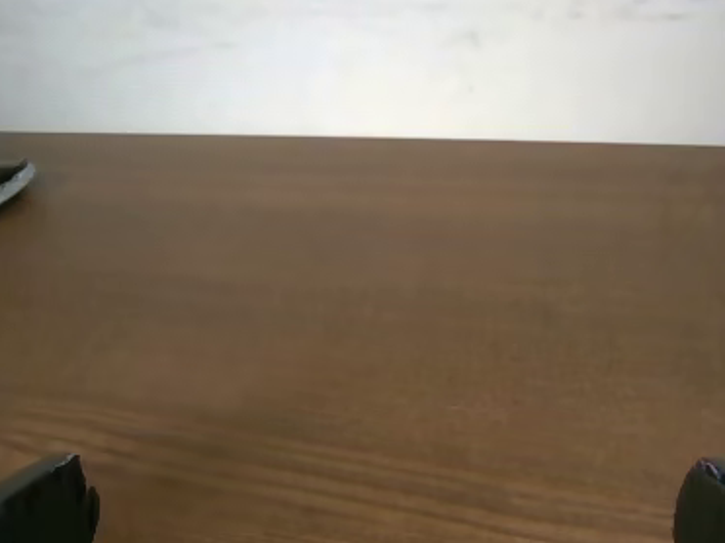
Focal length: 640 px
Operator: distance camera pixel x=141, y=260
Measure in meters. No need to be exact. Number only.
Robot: 0.48
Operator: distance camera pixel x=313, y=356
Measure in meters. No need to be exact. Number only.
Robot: 0.38
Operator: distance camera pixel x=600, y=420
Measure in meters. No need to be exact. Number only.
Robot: 0.32
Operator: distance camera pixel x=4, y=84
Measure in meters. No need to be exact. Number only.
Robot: 0.72
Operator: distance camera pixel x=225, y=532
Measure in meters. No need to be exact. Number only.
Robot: 0.29
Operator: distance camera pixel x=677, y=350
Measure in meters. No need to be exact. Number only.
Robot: 0.35
